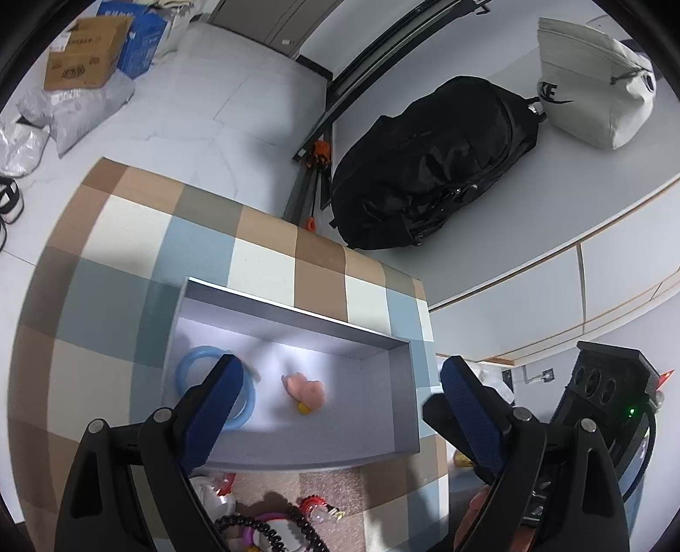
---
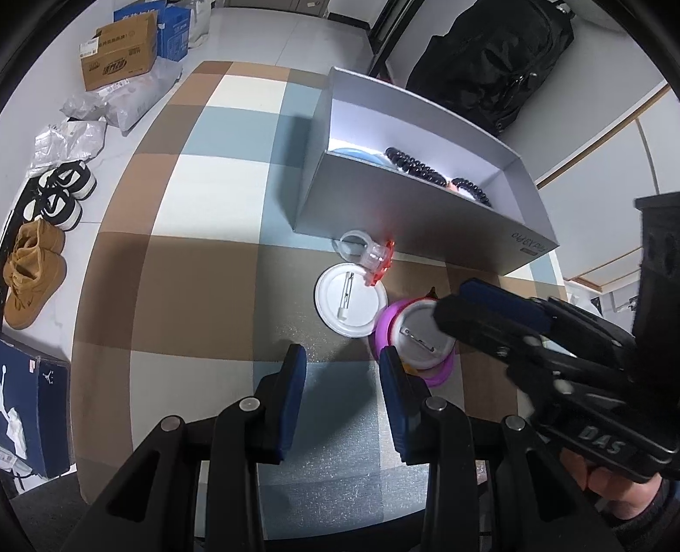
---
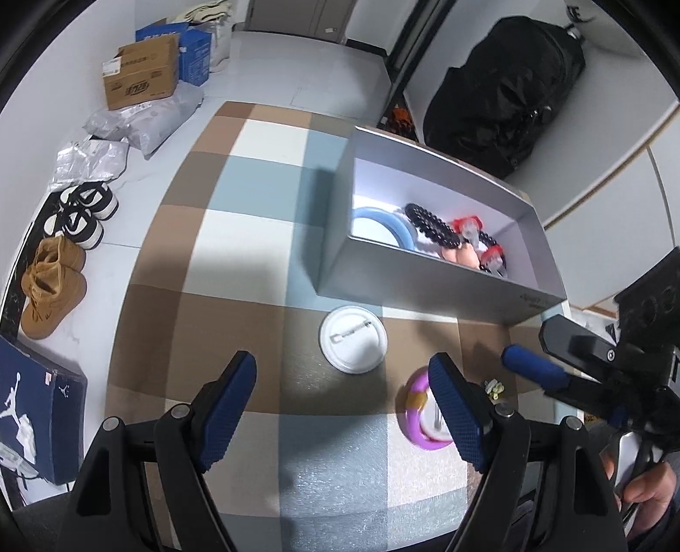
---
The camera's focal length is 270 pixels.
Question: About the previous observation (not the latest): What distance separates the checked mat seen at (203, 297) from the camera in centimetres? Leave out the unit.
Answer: 12.0

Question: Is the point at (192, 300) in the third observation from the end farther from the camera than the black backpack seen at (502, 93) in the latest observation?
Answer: No.

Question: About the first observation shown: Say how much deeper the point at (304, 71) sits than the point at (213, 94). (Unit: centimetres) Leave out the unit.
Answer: 76.4

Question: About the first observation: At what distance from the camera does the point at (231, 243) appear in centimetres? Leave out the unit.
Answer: 22.4

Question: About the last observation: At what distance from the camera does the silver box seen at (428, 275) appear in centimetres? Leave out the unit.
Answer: 13.5

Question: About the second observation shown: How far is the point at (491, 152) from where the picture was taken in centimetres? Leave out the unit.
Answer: 19.0

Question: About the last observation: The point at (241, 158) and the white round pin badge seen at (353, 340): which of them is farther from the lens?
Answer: point at (241, 158)

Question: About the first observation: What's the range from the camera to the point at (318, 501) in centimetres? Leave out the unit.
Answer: 15.7

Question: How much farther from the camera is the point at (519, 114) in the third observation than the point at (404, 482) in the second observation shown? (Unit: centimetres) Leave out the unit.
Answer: 22.0

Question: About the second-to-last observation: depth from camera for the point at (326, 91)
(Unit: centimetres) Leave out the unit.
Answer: 13.3

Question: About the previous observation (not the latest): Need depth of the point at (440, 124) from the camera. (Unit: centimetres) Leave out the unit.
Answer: 17.4

